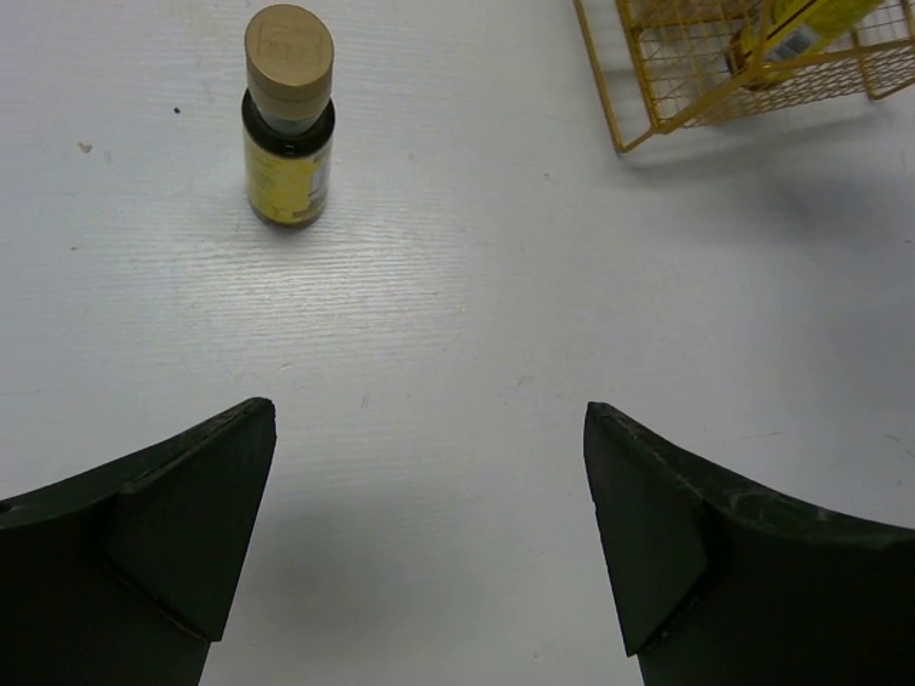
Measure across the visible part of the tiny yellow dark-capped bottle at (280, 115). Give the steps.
True size ~ 3.5 cm
Edges: (242, 115), (335, 115)
Size in pixels = 335 - 242 = 93 px
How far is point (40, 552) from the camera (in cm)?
6.6
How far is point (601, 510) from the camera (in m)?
0.13
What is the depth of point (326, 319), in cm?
32.3
